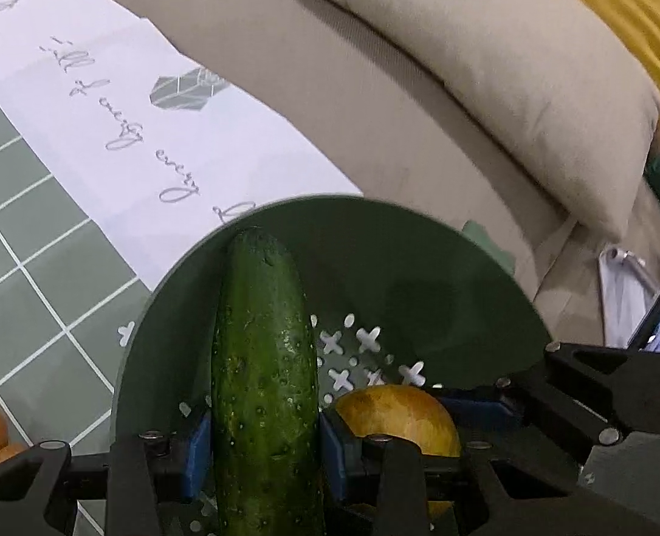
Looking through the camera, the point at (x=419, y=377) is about 10 in away.
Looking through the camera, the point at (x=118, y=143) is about 10 in away.
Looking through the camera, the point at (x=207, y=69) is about 13 in away.
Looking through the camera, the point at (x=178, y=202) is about 10 in away.
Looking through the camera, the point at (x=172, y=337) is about 6 in away.
